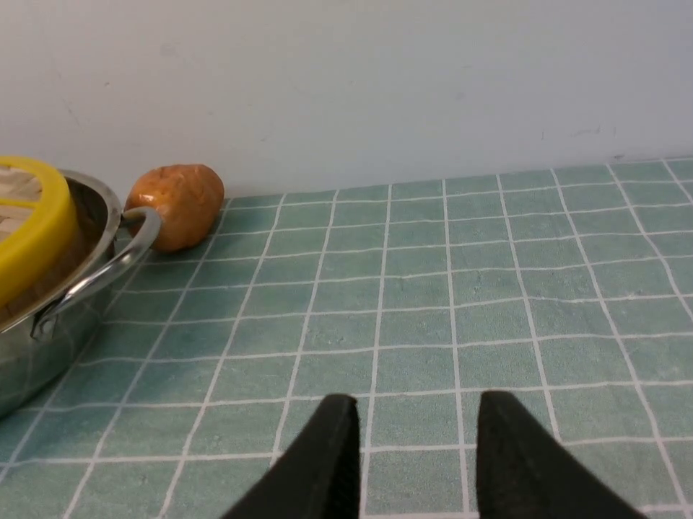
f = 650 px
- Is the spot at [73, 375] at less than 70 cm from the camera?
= Yep.
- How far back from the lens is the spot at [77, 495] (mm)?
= 321
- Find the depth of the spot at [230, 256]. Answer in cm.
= 49.9
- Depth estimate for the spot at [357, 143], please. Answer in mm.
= 539
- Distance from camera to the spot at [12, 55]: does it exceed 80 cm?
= Nope.
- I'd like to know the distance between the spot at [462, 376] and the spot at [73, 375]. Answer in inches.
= 9.0
